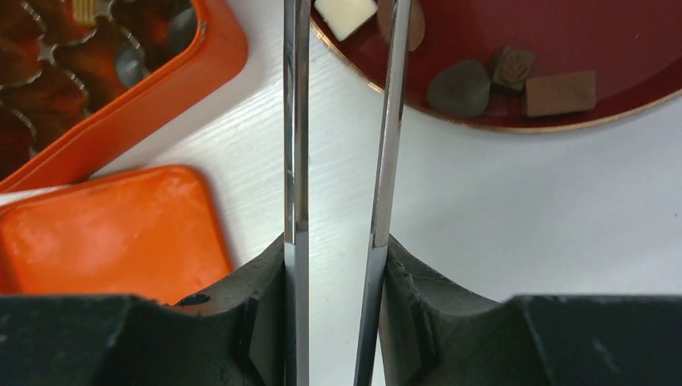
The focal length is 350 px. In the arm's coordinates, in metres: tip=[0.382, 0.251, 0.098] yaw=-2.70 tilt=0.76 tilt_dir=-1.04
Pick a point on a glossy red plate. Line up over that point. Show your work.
Glossy red plate: at (610, 36)
Going straight down, the gripper lands at: (347, 201)
Error right in the picture ≈ 0.153 m
Error up in the picture ≈ 0.100 m
Picture right, in the arm's axes = (cos(yaw), sin(yaw)) = (cos(-2.70), sin(-2.70)) = (-0.904, -0.427)
Picture up, in the arm's axes = (-sin(yaw), cos(yaw)) = (0.427, -0.904)
Move = error right · picture right + error up · picture up = 0.153 · (-0.904, -0.427) + 0.100 · (0.427, -0.904) = (-0.096, -0.156) m
New position = tip + move = (0.382, 0.251) + (-0.096, -0.156) = (0.286, 0.095) m
Distance to move = √((-0.096)² + (-0.156)²) = 0.183 m
Lined up already (within 0.02 m)? 0.183 ≥ 0.02, so no
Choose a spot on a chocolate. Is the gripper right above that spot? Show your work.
Chocolate: at (560, 94)
Going straight down, the gripper lands at: (347, 201)
Error right in the picture ≈ 0.121 m
Error up in the picture ≈ 0.066 m
Picture right, in the arm's axes = (cos(yaw), sin(yaw)) = (cos(-2.70), sin(-2.70)) = (-0.904, -0.427)
Picture up, in the arm's axes = (-sin(yaw), cos(yaw)) = (0.427, -0.904)
Move = error right · picture right + error up · picture up = 0.121 · (-0.904, -0.427) + 0.066 · (0.427, -0.904) = (-0.081, -0.111) m
New position = tip + move = (0.382, 0.251) + (-0.081, -0.111) = (0.301, 0.140) m
Distance to move = √((-0.081)² + (-0.111)²) = 0.137 m
Lined up (within 0.02 m)? 0.137 ≥ 0.02, so no
